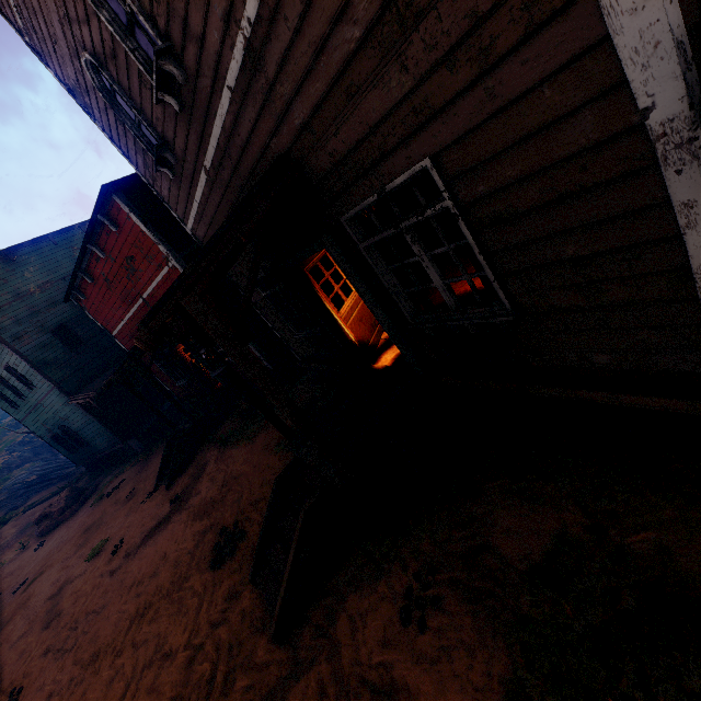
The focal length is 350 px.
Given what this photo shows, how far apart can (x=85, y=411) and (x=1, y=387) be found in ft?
19.9

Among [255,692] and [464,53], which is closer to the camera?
[464,53]

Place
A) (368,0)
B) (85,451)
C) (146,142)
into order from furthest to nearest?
(85,451) > (146,142) > (368,0)

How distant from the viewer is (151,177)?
7098 millimetres

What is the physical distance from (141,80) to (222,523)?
7517mm

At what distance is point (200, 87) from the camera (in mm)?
3904

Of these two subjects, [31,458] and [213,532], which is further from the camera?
[31,458]

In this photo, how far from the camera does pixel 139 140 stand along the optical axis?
19.8ft

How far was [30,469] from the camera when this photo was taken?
31.8m

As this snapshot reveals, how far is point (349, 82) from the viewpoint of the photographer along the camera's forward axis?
264 centimetres

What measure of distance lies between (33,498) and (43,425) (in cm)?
904

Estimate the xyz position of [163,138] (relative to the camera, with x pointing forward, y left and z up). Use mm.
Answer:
(5473, 2916, 3309)

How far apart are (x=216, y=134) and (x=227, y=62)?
1.09m

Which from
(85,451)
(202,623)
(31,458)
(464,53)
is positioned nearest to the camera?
(464,53)

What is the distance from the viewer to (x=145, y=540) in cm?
900

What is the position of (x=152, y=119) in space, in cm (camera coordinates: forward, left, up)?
(527, 297, 347)

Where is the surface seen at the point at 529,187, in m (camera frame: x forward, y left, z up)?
(2.29, -1.17, 1.06)

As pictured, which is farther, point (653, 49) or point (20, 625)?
point (20, 625)

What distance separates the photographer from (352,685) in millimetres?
3365

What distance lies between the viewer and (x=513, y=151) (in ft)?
7.23

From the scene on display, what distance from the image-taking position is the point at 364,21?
2248mm

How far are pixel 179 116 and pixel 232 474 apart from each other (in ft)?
23.1

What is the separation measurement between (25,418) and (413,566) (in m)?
25.4
